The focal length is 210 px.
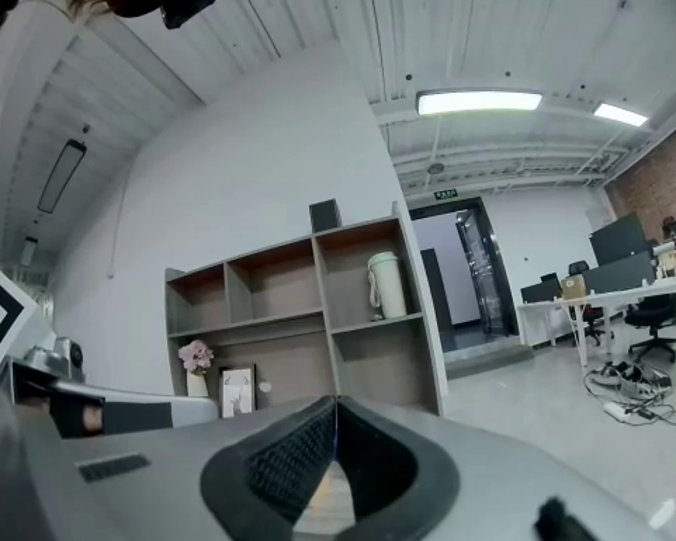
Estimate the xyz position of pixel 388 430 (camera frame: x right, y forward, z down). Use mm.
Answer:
(20, 67, 61)

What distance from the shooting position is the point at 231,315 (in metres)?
0.603

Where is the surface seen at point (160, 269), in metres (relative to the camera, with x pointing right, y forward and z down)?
(-0.931, 0.927, -0.028)

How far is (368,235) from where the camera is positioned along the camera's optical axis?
65.7cm

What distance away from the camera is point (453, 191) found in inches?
104.79

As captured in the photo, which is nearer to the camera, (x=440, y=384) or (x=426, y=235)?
(x=440, y=384)

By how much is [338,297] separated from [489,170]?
3635mm

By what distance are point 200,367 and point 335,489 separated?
60.3 cm

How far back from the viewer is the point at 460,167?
9.072 ft

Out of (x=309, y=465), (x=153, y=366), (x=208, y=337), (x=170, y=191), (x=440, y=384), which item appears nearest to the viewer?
(x=309, y=465)

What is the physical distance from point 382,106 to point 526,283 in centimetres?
319.9

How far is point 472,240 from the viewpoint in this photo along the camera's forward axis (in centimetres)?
327.5

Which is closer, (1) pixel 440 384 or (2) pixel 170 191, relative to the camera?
(1) pixel 440 384

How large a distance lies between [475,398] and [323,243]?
226.1cm

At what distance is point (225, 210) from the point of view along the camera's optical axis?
2.898 ft

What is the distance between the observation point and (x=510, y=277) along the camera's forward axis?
9.154ft

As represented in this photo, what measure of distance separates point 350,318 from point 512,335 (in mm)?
3473

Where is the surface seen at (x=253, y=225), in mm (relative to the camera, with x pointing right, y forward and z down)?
(-339, 821, -186)

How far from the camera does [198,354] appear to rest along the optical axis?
62.3 cm

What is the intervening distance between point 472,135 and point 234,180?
273.3cm

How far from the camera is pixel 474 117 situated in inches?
74.07

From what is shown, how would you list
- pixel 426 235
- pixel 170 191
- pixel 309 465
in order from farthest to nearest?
pixel 426 235 > pixel 170 191 > pixel 309 465

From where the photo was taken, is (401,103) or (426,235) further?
(426,235)
